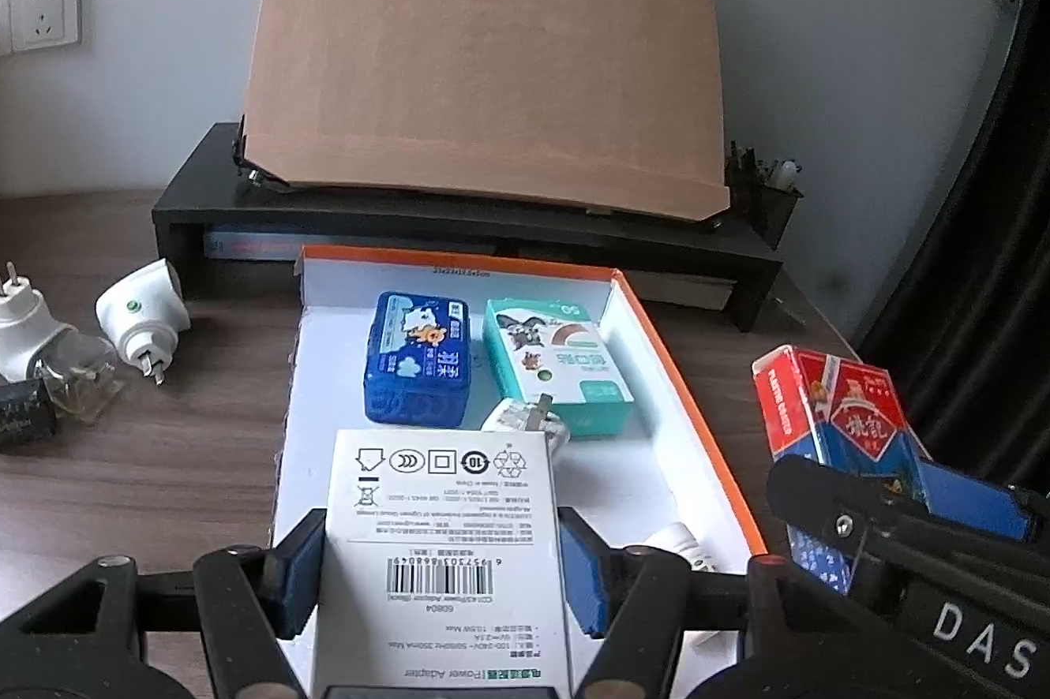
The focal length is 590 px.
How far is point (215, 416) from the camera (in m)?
0.327
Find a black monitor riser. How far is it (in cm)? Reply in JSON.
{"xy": [473, 214], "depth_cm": 39.2}
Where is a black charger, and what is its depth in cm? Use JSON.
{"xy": [13, 418], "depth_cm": 26.9}
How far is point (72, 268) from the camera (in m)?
0.418
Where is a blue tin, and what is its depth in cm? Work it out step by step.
Pixel: (419, 359)
Opposite edges: (366, 355), (470, 366)
Size in the image = √((470 - 366)² + (366 - 355)²) = 105 px
True size ≈ 5.9 cm
Distance = focal length · true size / size in the image = 590 · 5.9 / 105 = 33.2 cm
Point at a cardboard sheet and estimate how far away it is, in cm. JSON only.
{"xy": [486, 63], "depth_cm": 39.6}
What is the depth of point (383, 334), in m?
0.346
